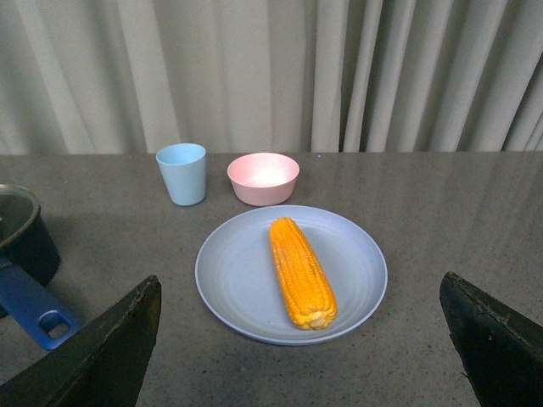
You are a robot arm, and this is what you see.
I want to know how far the corn at (308,294) is from the camera. In cm, please. -> 33.1 centimetres.
The corn at (308,294) is the target. How far do I shift sideways and vertically to align? In cm, please. -> 2.7 centimetres right, then 17.0 centimetres down.
Which way should I jog the tool to line it up with the pot at (29,254), left or right? -> Left.
Work out how far the pot at (29,254) is from the camera's viewpoint. In cm, please. -> 36.6 centimetres.
